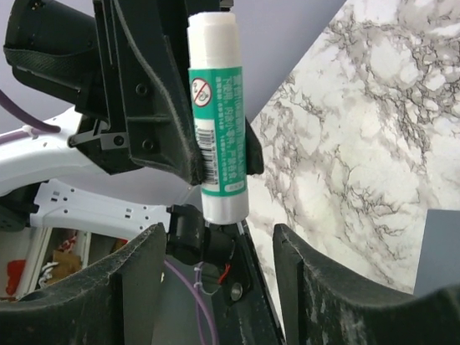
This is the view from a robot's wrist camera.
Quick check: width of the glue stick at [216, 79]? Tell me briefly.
The glue stick at [216, 79] is approximately 0.018 meters in width.
